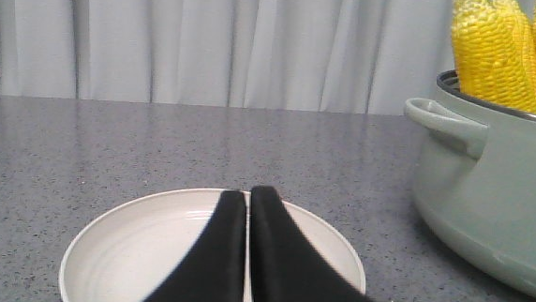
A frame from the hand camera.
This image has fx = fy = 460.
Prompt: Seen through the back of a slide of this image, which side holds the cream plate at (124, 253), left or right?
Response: right

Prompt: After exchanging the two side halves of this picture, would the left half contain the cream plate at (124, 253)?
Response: no

